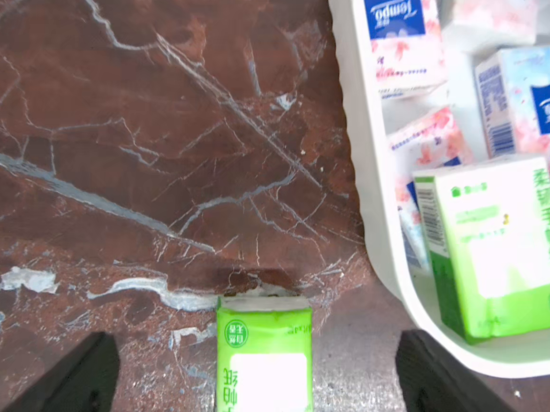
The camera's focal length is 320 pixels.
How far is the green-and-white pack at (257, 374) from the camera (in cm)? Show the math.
Real span: about 4.8 cm
Edge pixels: (217, 374), (312, 374)
Apparent span = 312 - 217 = 95 px
Distance = focal length * real span / apparent span = 320 * 4.8 / 95 = 16.2 cm
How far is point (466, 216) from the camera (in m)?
0.143
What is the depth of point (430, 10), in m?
0.182
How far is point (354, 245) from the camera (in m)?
0.199
